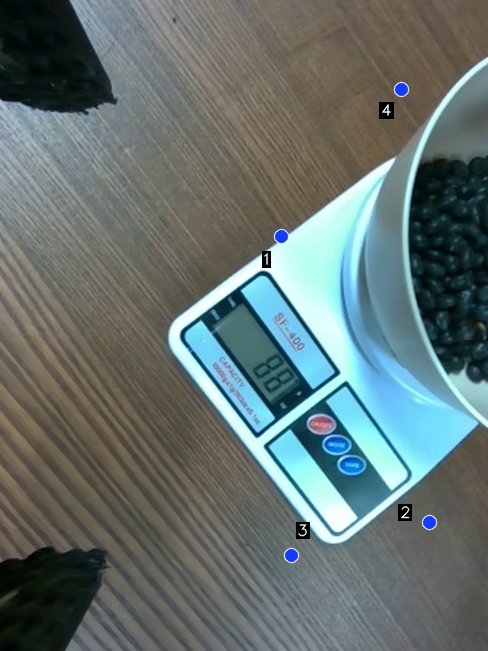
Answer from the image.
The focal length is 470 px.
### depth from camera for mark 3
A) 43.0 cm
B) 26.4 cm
B

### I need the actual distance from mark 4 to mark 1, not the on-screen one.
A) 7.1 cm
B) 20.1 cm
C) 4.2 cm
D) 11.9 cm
D

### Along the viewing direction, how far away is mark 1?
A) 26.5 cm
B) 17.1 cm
A

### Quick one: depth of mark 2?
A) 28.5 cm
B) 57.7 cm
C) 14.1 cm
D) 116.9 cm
A

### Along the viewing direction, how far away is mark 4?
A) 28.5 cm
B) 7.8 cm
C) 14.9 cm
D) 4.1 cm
A

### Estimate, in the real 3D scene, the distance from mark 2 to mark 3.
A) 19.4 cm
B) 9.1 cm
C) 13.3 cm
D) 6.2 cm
B

